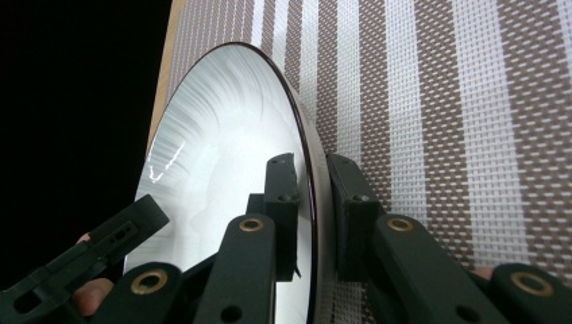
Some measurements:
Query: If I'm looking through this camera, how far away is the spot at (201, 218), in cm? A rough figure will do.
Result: Maybe 18cm.
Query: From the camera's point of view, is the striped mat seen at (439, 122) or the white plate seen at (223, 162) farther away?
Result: I think the white plate.
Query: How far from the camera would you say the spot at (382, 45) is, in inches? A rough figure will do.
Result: About 4in from the camera.
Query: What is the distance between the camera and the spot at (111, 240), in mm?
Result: I'd estimate 165mm.
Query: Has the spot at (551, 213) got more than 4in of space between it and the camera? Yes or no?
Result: No.
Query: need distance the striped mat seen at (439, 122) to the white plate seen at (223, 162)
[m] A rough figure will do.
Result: My estimate is 0.12m.
